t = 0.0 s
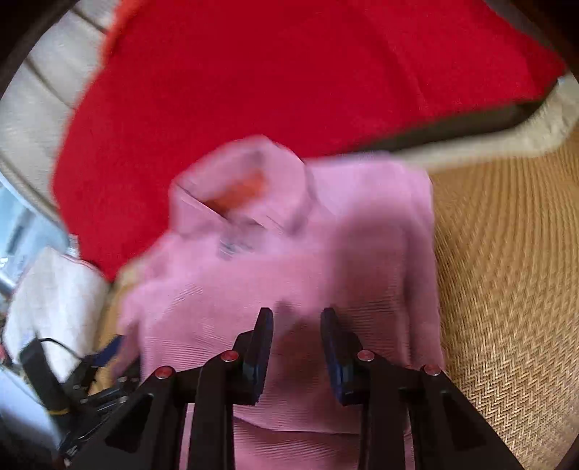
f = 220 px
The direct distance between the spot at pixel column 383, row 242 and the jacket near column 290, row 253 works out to 0.063 meters.
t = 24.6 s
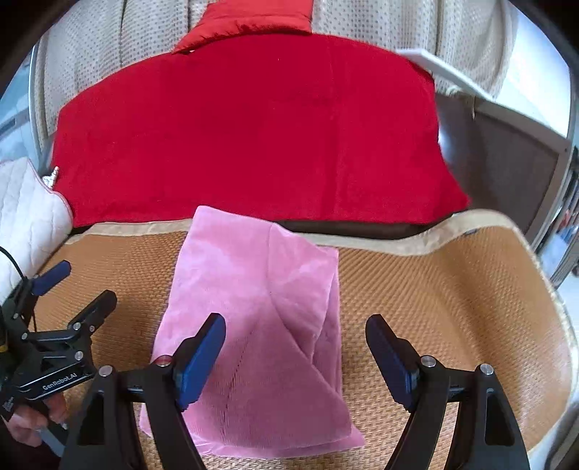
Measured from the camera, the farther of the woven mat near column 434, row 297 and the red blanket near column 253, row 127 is the red blanket.
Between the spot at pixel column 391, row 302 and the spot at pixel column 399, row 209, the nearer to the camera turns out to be the spot at pixel column 391, row 302.
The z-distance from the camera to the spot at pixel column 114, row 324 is 0.238 meters.
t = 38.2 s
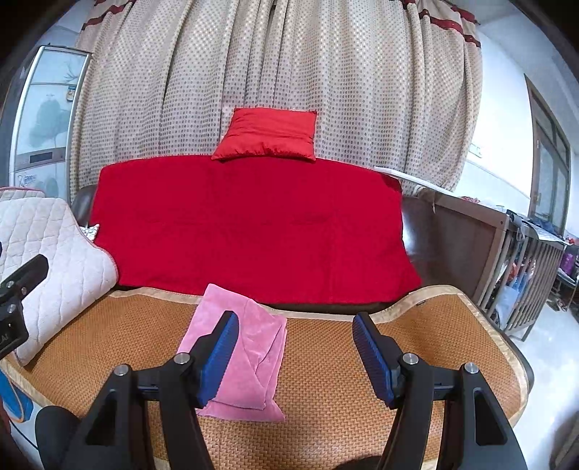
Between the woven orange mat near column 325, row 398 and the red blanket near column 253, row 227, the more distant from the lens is the red blanket.
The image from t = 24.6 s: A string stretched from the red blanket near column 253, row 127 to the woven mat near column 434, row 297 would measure 0.499 meters.
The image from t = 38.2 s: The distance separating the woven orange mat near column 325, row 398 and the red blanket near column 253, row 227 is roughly 0.556 meters.
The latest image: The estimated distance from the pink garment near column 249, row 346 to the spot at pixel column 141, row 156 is 1.077 meters.
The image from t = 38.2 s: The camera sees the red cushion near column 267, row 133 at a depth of 0.801 meters.
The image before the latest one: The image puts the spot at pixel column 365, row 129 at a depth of 0.423 meters.
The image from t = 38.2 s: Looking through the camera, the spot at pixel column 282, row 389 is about 0.380 meters away.
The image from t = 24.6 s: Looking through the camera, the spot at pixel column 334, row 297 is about 0.248 meters away.
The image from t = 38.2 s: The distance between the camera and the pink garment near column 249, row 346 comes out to 0.383 meters.
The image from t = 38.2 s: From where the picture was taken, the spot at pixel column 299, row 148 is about 0.778 meters away.
